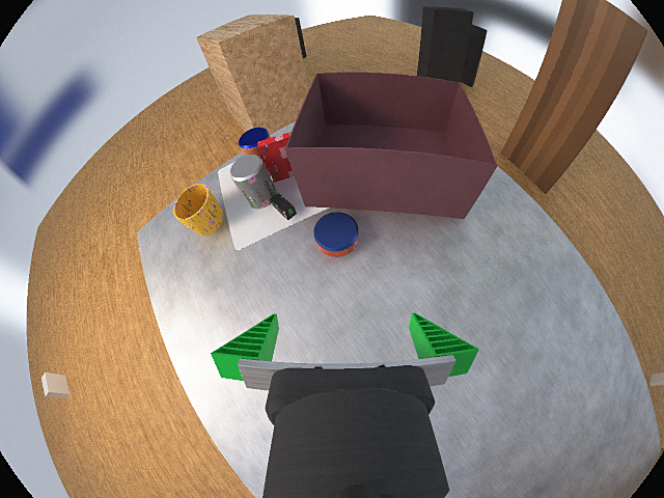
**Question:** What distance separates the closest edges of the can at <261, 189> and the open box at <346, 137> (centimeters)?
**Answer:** 7.3 centimetres

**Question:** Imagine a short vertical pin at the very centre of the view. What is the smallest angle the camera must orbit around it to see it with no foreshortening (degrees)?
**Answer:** 65 degrees

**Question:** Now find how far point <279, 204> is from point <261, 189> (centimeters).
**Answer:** 5.0 centimetres

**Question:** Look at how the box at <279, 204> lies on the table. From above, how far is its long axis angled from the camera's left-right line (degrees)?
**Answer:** 46 degrees

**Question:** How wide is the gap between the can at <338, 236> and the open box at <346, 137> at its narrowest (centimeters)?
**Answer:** 2.8 centimetres

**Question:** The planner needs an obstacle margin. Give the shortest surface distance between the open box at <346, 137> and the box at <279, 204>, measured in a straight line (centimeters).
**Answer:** 2.4 centimetres

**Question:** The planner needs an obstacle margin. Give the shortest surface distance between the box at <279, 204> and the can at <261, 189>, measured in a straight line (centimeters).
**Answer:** 0.8 centimetres

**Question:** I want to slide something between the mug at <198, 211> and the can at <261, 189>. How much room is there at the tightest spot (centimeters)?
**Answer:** 6.3 centimetres

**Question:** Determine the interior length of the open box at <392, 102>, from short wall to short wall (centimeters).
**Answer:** 34.5 centimetres

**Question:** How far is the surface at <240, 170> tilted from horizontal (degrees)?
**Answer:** 0 degrees

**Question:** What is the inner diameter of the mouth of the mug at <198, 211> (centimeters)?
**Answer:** 9.0 centimetres

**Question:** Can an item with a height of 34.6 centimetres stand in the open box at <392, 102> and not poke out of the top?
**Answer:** nope

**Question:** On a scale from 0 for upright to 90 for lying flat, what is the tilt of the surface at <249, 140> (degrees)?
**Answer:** 88 degrees

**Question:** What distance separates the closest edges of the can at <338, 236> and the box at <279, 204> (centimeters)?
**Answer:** 6.5 centimetres

